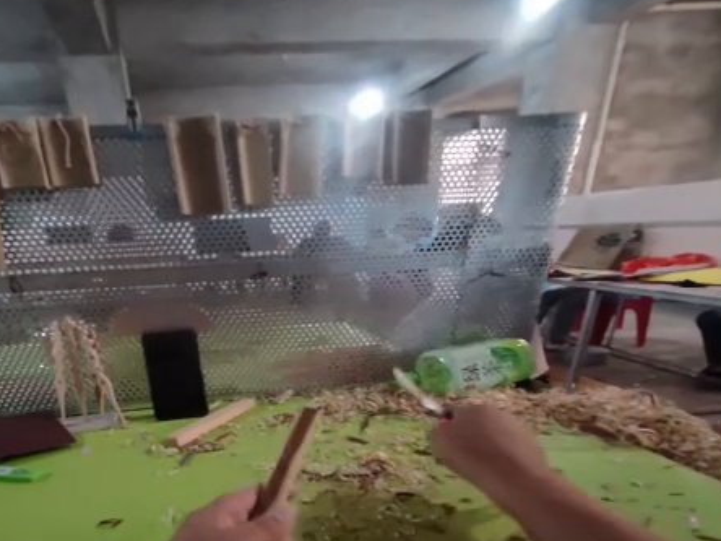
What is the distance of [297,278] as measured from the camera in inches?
202.60

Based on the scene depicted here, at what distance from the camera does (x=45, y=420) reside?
582 millimetres

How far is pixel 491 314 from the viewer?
0.923m

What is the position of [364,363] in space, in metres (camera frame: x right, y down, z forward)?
(0.012, 0.222, 0.971)

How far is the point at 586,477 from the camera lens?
21.91 inches

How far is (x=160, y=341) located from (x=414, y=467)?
15.90 inches

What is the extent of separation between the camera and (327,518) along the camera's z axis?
1.380 feet

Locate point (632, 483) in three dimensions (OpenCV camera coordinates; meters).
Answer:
(0.272, 0.280, 0.540)

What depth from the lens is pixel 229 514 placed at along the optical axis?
27.1cm

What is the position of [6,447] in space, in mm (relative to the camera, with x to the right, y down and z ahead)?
(-435, 276, 520)

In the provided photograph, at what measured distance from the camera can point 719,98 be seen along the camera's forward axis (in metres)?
6.445

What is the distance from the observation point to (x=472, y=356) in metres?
0.817

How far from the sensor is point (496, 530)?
42.3 centimetres
